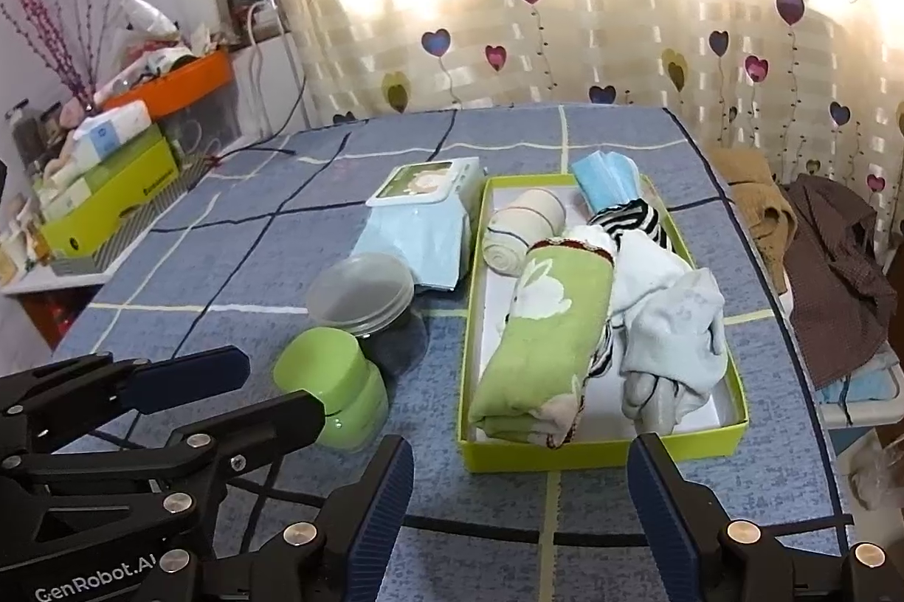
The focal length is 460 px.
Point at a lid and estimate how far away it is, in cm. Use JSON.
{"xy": [364, 292], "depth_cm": 27.0}
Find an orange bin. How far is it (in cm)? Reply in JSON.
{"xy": [172, 92], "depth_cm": 56.9}
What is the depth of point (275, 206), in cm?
49.2
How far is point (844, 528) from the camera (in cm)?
18.4
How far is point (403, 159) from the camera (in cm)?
55.1
